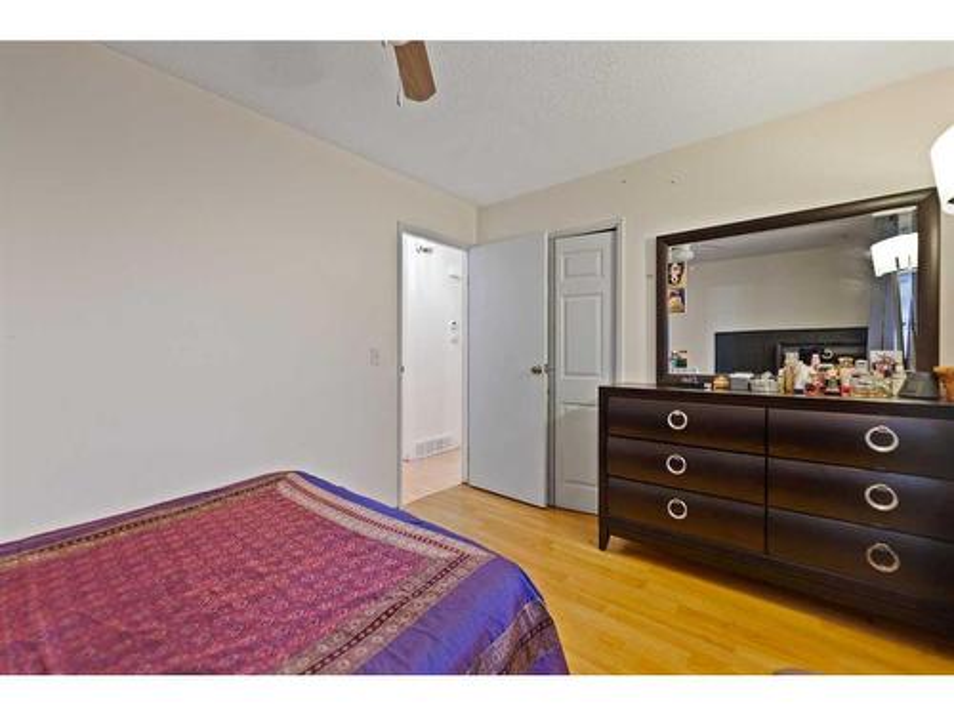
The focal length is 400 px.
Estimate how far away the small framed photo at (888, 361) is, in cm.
182.9
